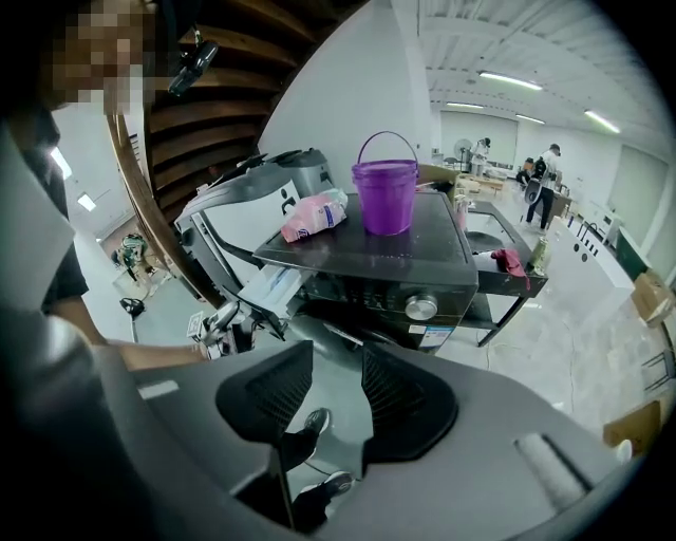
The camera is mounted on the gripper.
For my depth test, please say which of the surface at (445, 168) and the surface at (432, 331) is the farther object. Return JSON.
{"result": "surface at (445, 168)"}
Find which of the surface at (376, 215) and the surface at (475, 176) lies farther from the camera. Return JSON.
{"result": "surface at (475, 176)"}
Who's closer to the camera, the surface at (404, 134) or the surface at (397, 220)? Return JSON.
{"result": "surface at (397, 220)"}
Report the depth value at the surface at (235, 338). I need it in millimetres. Return JSON.
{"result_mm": 361}
What's the length of the vector from the surface at (445, 168) to the surface at (376, 215), in millimetres? Return JSON.
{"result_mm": 909}
